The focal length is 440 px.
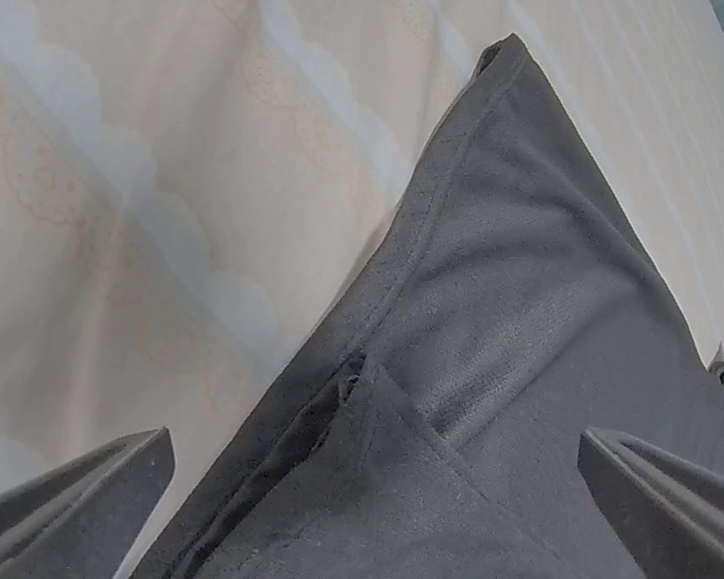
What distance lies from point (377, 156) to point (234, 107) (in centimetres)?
5.5

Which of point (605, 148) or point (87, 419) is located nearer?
point (87, 419)

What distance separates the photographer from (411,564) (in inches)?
5.87

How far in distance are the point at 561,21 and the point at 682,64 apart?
34.2cm

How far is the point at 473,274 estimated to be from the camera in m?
0.175

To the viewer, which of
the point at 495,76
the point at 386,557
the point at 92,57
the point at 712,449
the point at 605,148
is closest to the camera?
the point at 92,57

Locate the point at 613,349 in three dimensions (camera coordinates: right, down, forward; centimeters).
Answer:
(14.4, 3.8, 23.7)

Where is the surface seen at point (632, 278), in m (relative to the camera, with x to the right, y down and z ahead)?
(0.168, -0.003, 0.251)

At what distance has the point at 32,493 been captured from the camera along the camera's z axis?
62 millimetres

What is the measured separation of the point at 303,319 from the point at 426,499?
0.261 feet

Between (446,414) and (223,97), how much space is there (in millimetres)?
133

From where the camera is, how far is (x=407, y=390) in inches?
6.07

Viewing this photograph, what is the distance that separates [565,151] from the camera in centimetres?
20.7

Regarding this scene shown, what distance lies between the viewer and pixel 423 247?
158 millimetres

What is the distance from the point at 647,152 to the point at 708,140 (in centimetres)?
27.0

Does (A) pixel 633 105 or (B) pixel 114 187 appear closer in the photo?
(B) pixel 114 187

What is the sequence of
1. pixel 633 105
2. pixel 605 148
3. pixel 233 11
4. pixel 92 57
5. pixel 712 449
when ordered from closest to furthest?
pixel 92 57
pixel 233 11
pixel 605 148
pixel 633 105
pixel 712 449

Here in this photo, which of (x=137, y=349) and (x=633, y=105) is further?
(x=633, y=105)

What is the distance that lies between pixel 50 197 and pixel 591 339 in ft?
0.795

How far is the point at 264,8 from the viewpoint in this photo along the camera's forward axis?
0.421 ft

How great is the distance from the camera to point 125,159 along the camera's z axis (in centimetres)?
10.6

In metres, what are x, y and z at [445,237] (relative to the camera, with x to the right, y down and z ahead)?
(0.031, -0.019, 0.166)

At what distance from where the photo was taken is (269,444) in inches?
5.00
